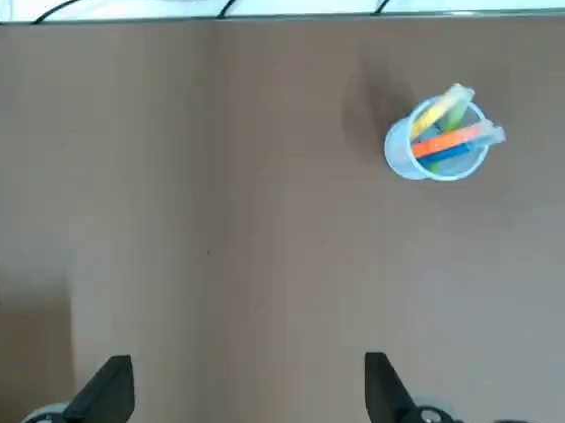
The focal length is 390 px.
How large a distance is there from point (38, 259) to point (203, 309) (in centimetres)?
23.5

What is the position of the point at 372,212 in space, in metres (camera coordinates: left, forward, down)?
(-0.118, 0.520, 0.002)

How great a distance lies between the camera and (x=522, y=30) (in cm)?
50.9

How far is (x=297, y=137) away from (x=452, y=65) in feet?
0.721

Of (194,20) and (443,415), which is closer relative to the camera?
(443,415)

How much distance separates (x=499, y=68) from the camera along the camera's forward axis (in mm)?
511

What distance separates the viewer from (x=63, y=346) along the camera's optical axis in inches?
20.76

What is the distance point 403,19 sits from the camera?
1.664ft

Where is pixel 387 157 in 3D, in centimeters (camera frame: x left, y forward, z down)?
(-13.5, 51.0, -6.9)

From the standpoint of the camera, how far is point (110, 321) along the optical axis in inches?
20.69

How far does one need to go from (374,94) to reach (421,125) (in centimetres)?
9.7

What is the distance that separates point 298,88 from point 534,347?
468 mm

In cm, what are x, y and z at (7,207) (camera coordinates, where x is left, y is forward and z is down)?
(37.0, 51.7, -0.5)

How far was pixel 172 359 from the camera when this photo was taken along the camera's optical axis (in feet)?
1.735

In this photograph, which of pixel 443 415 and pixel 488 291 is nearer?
pixel 443 415

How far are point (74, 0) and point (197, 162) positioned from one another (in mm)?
265

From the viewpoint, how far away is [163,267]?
20.56 inches

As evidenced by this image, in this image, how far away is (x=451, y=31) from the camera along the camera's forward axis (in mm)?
509

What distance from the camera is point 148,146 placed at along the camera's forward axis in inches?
20.22

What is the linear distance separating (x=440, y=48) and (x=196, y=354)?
516 millimetres
